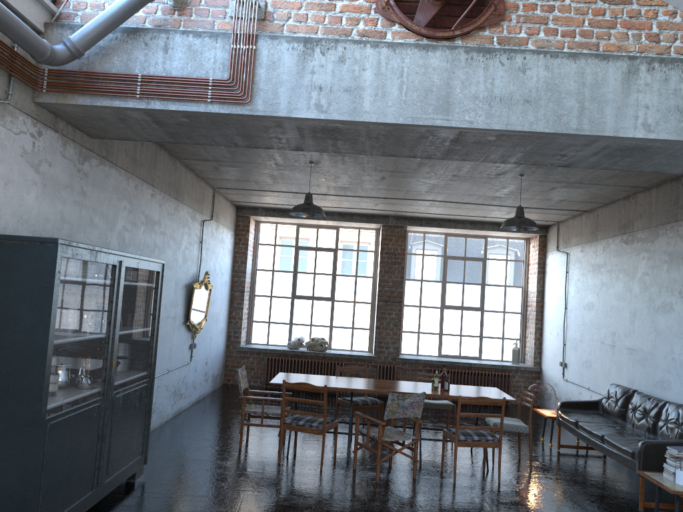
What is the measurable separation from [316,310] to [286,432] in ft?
17.0

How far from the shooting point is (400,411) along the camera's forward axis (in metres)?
6.67

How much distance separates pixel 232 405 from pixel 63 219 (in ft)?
19.5

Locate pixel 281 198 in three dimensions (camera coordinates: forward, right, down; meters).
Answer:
(11.59, -1.17, -1.13)

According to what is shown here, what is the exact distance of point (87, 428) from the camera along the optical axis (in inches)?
191

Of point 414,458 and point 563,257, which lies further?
point 563,257

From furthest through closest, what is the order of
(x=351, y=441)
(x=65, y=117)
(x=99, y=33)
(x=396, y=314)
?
(x=396, y=314) → (x=351, y=441) → (x=65, y=117) → (x=99, y=33)

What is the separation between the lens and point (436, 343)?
13601 mm

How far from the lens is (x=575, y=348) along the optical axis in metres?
10.8

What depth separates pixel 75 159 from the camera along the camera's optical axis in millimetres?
5560

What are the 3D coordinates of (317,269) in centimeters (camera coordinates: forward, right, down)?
(1378, -57, 30)

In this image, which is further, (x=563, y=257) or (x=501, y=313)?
(x=501, y=313)

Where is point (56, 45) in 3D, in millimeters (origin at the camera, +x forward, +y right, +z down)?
(4560, -2198, -1622)

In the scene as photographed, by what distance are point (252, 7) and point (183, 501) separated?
4.49 meters

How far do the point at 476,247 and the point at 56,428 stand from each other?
10.9 metres

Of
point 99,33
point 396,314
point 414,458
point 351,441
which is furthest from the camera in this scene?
point 396,314

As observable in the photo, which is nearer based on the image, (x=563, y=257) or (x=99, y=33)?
(x=99, y=33)

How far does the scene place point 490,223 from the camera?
12905 mm

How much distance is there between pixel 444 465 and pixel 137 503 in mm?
3801

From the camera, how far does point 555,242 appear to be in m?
12.3

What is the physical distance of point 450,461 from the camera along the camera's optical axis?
7.70m

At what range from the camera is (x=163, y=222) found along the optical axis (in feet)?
26.8

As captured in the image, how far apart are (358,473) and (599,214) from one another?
6258mm
